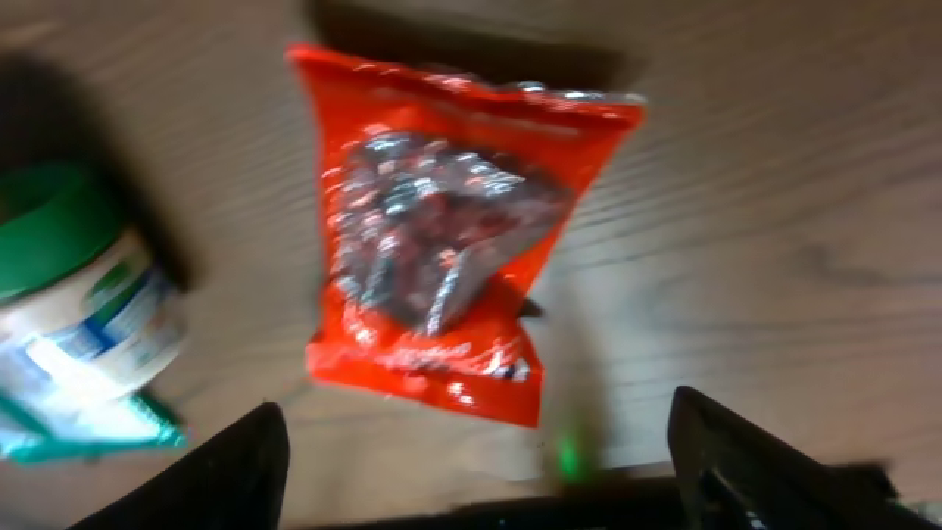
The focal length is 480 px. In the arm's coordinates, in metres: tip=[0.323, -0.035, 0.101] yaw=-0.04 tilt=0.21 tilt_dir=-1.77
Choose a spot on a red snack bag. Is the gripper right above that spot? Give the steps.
Red snack bag: at (462, 161)
Going straight down, the gripper lands at: (476, 218)
Gap right in the picture: about -0.005 m
Gap up in the picture: about 0.019 m
Picture right, in the arm's axes = (cos(yaw), sin(yaw)) = (cos(-0.04), sin(-0.04)) = (0.999, -0.040)
Picture up, in the arm's axes = (-sin(yaw), cos(yaw)) = (0.040, 0.999)
Move = gap right * picture right + gap up * picture up = -0.005 * (0.999, -0.040) + 0.019 * (0.040, 0.999) = (-0.004, 0.019) m
Target = tip + move = (0.323, -0.035) + (-0.004, 0.019) = (0.319, -0.016) m
Length of the move = sqrt((-0.004)^2 + 0.019^2) = 0.019 m
Lined up (within 0.02 m)? 0.019 < 0.02, so yes
